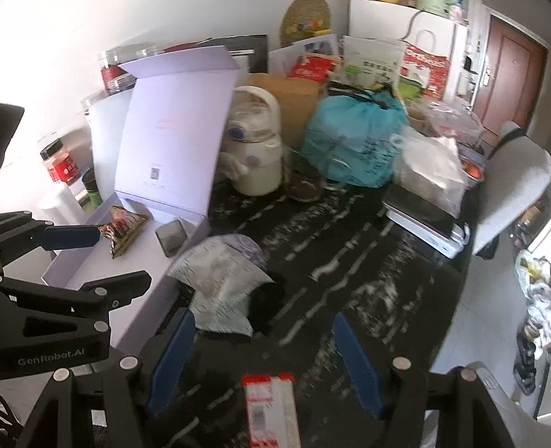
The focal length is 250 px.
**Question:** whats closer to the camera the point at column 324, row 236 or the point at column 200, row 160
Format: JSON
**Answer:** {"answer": "point at column 200, row 160"}

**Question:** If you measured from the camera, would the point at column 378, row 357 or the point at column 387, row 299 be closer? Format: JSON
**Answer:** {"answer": "point at column 378, row 357"}

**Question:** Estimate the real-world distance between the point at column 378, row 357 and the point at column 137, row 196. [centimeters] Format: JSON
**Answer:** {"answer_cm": 40.1}

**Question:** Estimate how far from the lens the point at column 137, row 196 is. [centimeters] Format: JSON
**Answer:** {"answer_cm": 36.4}

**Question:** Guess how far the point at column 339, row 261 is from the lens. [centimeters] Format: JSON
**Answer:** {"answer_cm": 37.4}

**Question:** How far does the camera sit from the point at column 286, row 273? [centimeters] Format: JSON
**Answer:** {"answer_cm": 35.4}

